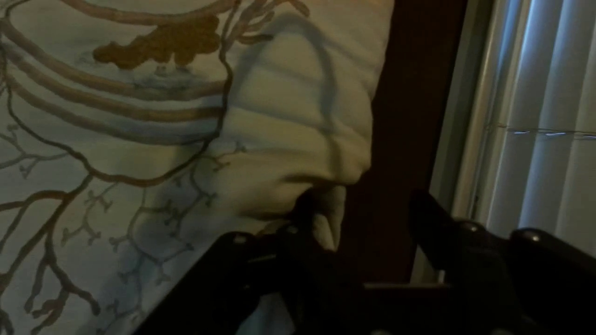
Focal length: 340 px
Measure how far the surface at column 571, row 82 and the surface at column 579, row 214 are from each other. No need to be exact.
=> 8in.
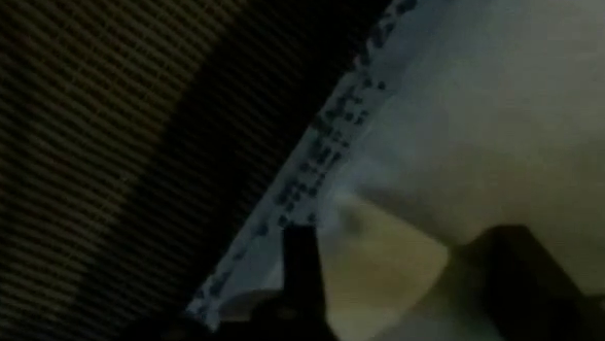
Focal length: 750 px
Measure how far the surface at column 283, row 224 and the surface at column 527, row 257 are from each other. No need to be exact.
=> 7in.
